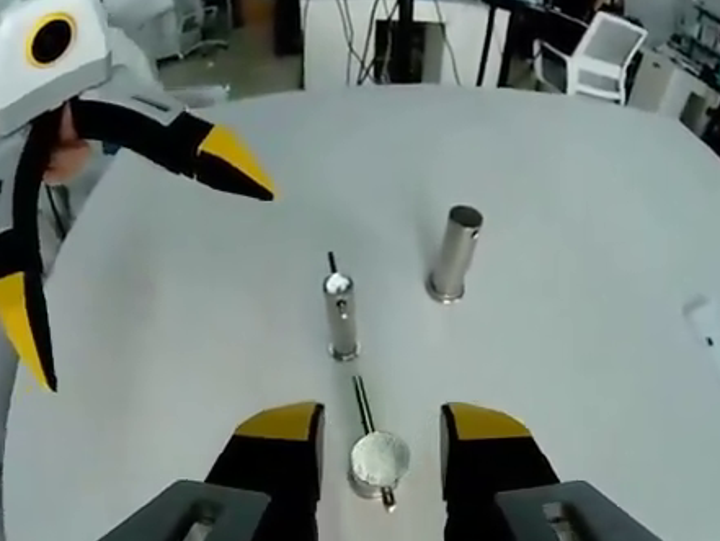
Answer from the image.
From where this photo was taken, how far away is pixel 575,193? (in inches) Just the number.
11.8
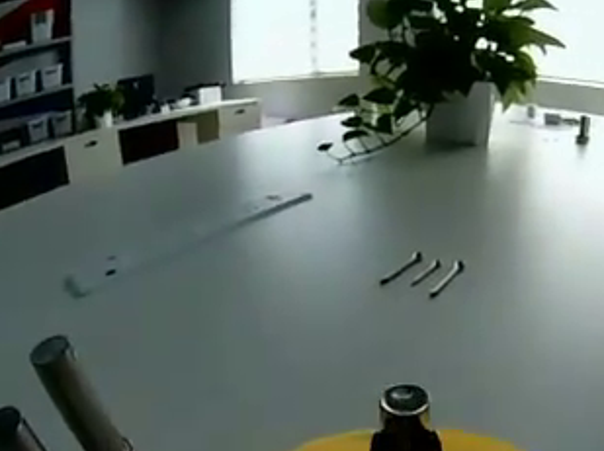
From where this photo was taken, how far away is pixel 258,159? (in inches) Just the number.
29.9
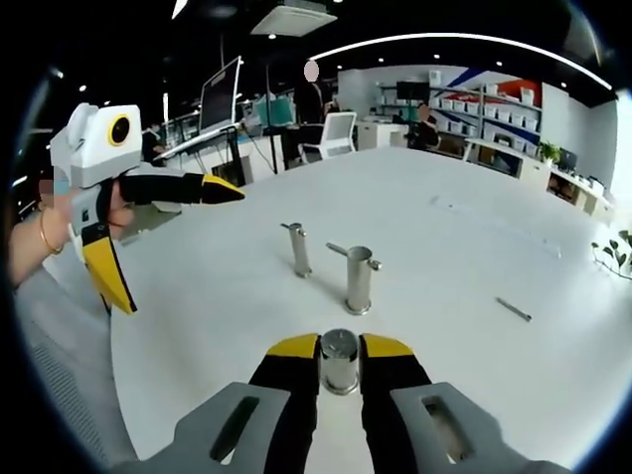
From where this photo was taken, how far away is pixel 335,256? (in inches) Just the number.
10.1
